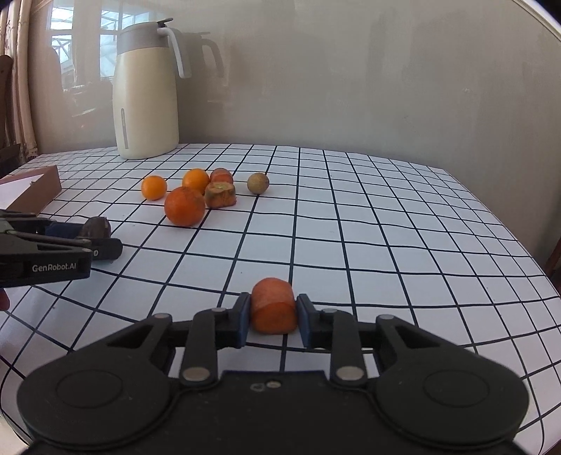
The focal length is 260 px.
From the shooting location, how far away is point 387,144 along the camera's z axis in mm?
504

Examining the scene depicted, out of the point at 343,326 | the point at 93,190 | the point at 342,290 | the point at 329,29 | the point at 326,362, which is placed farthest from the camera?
the point at 329,29

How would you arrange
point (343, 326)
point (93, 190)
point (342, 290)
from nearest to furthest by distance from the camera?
point (343, 326) → point (342, 290) → point (93, 190)

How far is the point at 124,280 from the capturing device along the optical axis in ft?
0.618

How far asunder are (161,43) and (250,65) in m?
0.190

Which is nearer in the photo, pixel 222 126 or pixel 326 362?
pixel 326 362

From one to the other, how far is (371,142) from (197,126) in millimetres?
382

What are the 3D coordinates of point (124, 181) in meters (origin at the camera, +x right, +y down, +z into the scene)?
(-0.234, -0.089, 0.358)

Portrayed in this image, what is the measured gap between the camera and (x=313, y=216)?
285 millimetres

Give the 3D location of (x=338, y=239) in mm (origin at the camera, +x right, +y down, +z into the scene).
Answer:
(63, 1, 250)

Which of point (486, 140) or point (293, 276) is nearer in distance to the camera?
point (293, 276)

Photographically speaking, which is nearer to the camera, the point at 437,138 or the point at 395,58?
the point at 395,58

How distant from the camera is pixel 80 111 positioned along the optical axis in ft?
1.694

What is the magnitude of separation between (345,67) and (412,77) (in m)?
0.146

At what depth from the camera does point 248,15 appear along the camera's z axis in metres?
0.385

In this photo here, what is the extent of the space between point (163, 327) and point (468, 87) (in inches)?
26.62

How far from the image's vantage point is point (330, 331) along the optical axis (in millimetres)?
94

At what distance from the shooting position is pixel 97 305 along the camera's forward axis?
16.4 cm

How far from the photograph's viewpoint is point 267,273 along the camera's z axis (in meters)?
0.208

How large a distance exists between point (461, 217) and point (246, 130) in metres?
0.445

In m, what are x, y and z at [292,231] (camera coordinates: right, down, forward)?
(0.019, -0.006, 0.258)

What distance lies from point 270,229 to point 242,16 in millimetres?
463

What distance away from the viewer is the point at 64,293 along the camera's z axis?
6.58 inches
